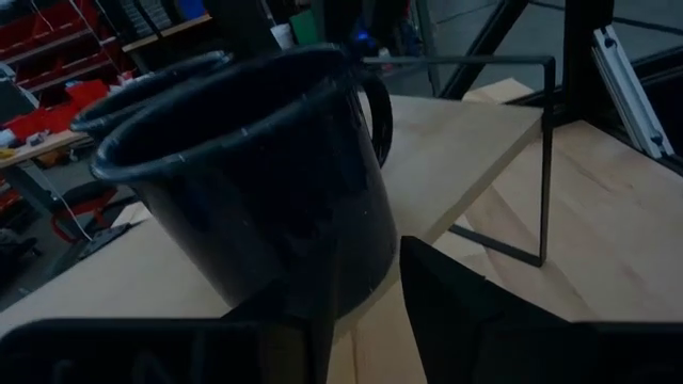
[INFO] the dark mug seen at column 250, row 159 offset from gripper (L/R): left 0.035 m
